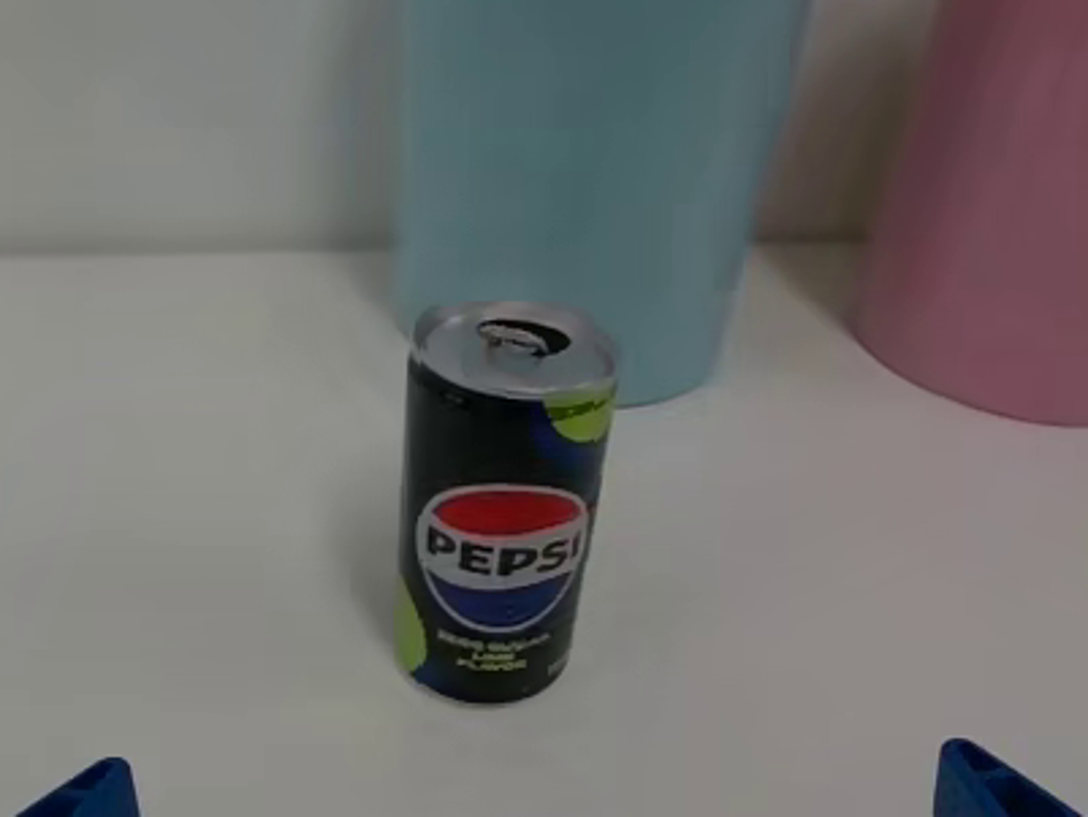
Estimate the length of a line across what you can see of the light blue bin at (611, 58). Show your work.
True size ≈ 15.1 cm
Edge pixels: (403, 38), (786, 112)
Size in the image = √((786 - 403)² + (112 - 38)²) = 390 px
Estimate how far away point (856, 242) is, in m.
0.650
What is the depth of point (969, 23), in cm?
43.9
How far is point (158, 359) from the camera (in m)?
0.443
